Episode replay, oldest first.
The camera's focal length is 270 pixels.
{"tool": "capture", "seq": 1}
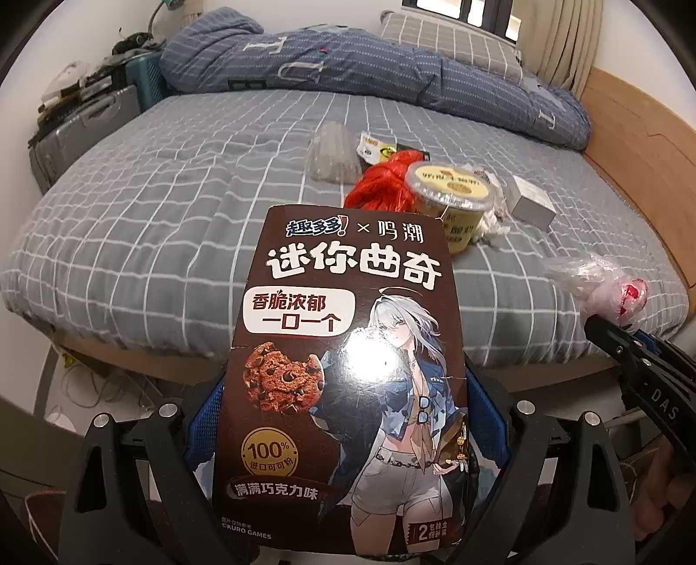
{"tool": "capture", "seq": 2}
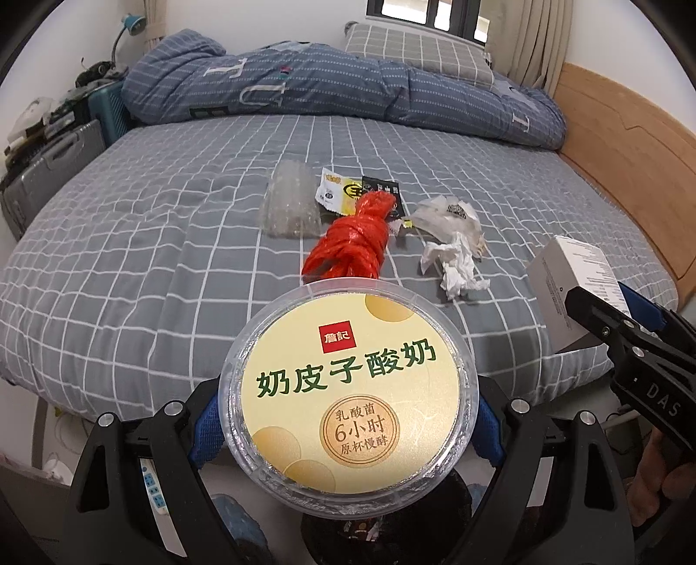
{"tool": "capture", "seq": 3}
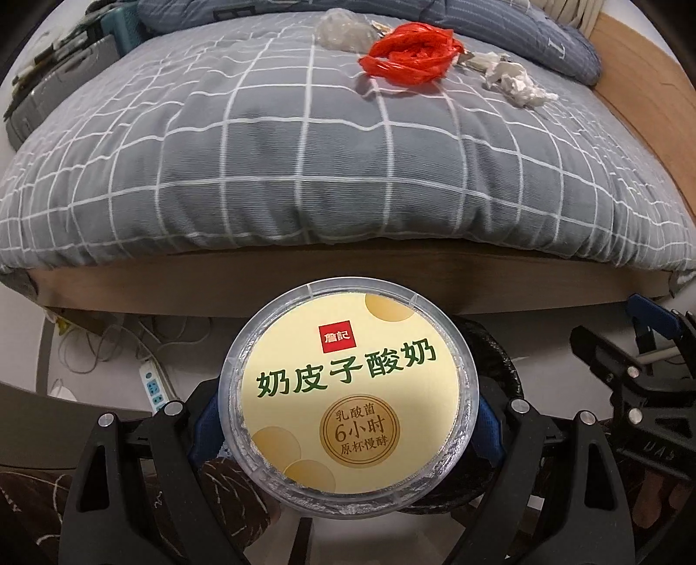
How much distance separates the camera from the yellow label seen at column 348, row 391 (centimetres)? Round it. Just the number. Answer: 8
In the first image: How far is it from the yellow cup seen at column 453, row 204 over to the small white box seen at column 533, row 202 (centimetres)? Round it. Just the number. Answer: 22
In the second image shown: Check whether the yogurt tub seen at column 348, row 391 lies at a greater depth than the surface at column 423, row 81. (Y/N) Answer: N.
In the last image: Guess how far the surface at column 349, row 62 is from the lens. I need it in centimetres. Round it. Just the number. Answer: 17
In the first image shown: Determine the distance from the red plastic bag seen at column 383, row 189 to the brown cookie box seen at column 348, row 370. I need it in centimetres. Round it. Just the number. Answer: 21
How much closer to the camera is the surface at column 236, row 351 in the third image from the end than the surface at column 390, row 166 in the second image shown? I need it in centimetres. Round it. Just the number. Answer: 38
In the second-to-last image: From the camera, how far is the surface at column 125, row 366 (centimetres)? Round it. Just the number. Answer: 17
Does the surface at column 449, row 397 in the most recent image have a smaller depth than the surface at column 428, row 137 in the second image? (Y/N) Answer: Y.
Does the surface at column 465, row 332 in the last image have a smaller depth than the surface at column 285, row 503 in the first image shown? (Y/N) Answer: N.
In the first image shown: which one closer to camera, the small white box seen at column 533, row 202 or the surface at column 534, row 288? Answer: surface at column 534, row 288
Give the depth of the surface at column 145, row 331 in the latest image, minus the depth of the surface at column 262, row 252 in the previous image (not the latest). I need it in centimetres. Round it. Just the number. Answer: 29
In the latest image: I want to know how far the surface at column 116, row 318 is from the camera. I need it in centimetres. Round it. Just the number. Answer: 56
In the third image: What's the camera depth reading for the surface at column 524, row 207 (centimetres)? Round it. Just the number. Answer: 15
